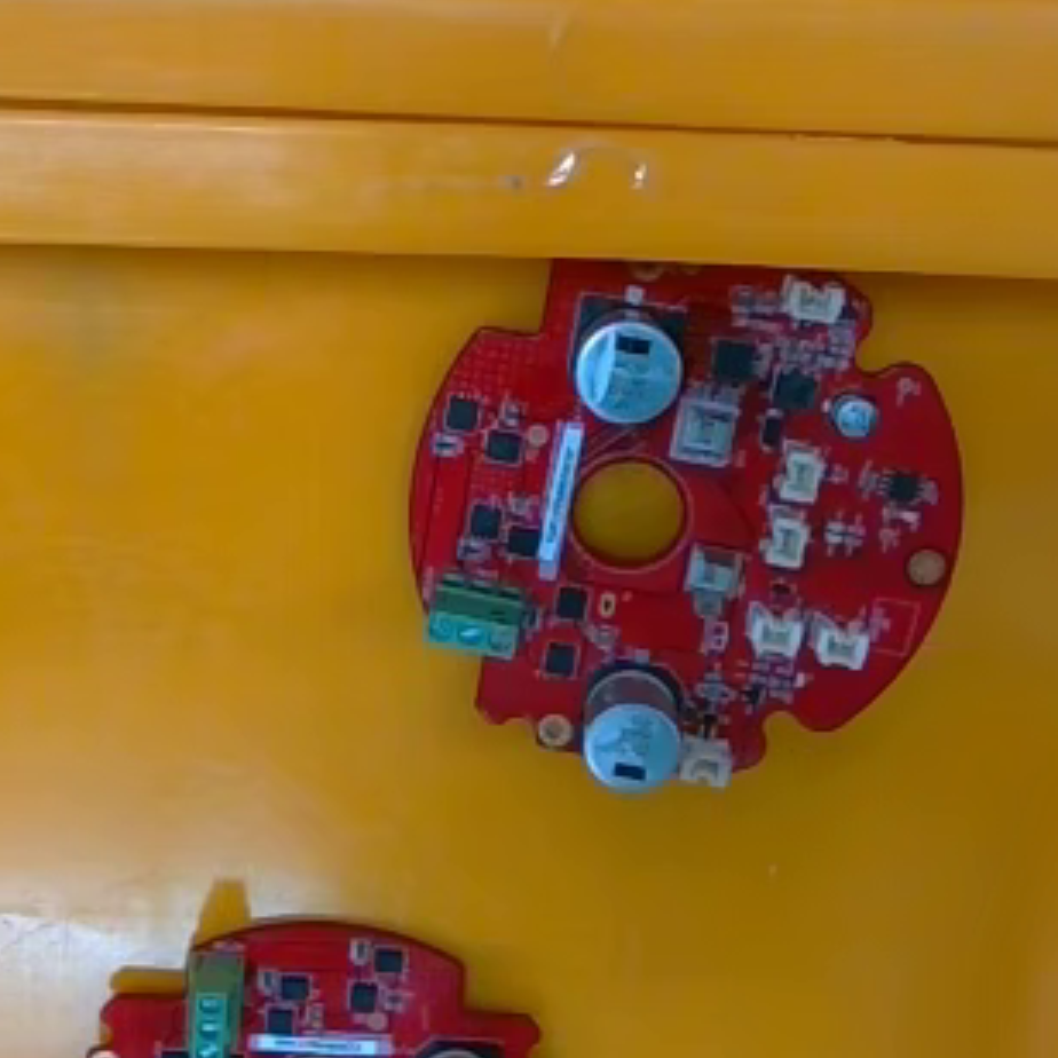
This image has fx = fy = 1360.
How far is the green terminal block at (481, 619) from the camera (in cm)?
22.7
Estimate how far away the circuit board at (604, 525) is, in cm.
22.5
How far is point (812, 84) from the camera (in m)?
0.15
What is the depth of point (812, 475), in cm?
22.0
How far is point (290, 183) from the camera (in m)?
0.15
